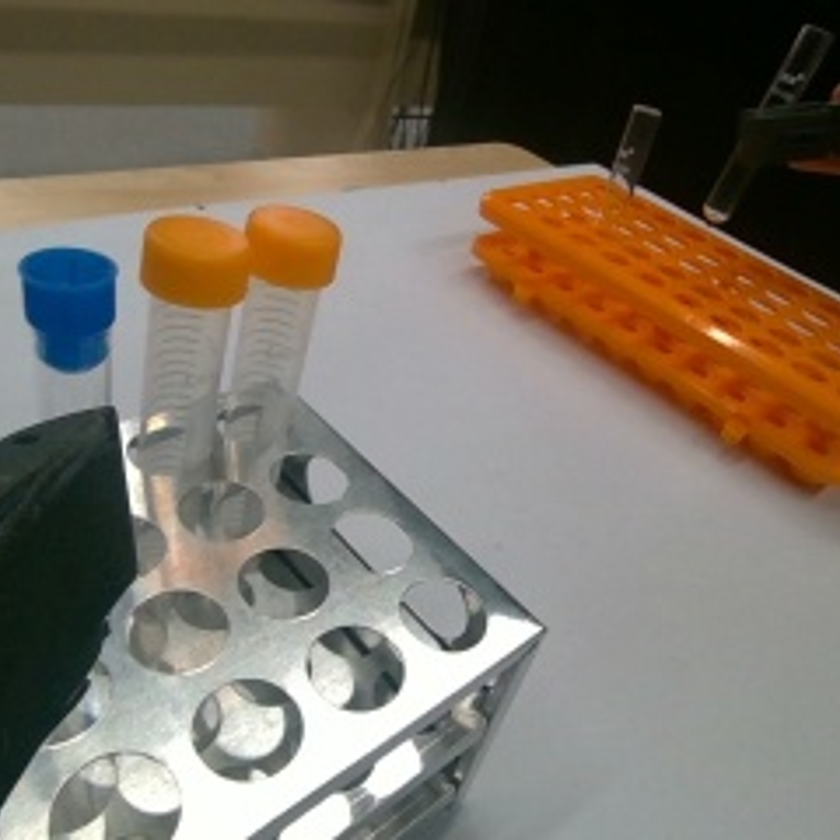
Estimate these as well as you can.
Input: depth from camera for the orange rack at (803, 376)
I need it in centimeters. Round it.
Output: 34cm
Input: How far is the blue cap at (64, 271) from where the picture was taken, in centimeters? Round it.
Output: 14cm
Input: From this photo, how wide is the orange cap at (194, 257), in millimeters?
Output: 20mm
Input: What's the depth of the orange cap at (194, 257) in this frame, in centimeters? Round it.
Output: 14cm
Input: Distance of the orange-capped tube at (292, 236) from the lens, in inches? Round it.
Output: 6in
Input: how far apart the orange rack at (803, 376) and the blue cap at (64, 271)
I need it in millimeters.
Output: 311mm
